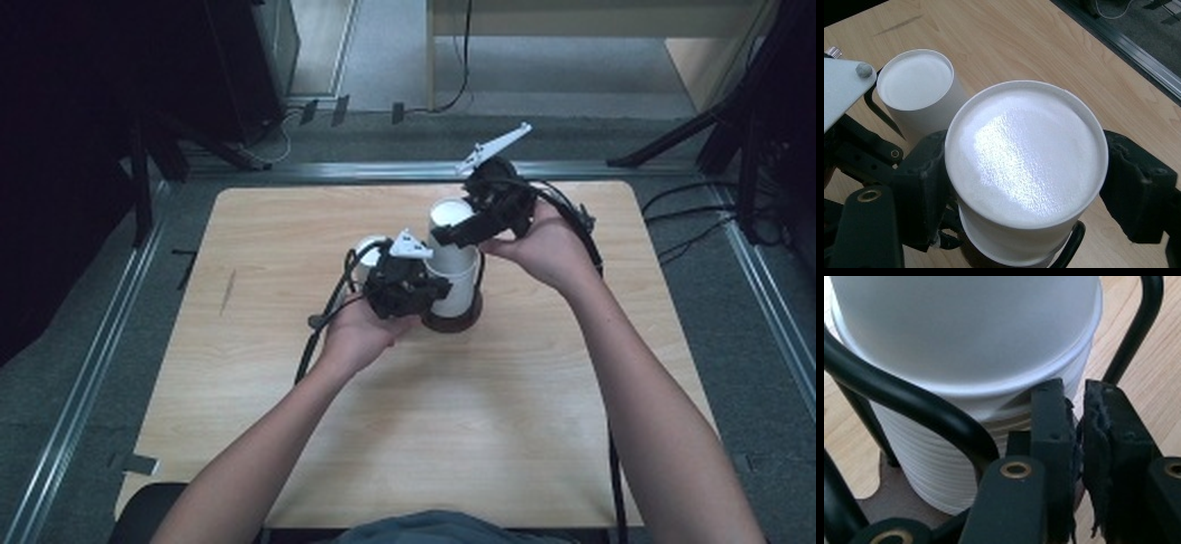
Prompt: Camera distance of the point at x=866, y=452? Answer in cm. Answer in JSON.
Response: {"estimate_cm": 20.7}

Prompt: What's the z-distance of the point at x=1108, y=489 from the camera? Answer in cm. Answer in JSON.
Response: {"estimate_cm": 7.8}

Prompt: Checking: how far is the point at x=1067, y=363 from my camera right now? Answer in cm. Answer in JSON.
Response: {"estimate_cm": 9.2}

Prompt: The point at x=1053, y=318 is how far from the point at x=958, y=367? Answer in cm. Answer in JSON.
Response: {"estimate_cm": 2.2}

Prompt: Quick one: the point at x=960, y=485 or the point at x=1053, y=318, which is farther out from the camera? Answer in JSON.
Response: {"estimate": "point at x=960, y=485"}

Prompt: What is the depth value of the point at x=958, y=367? Answer in cm. Answer in JSON.
Response: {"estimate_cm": 8.1}

Prompt: The point at x=960, y=485 is how far from the point at x=1067, y=363? Answer in cm. Answer in JSON.
Response: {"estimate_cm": 6.8}

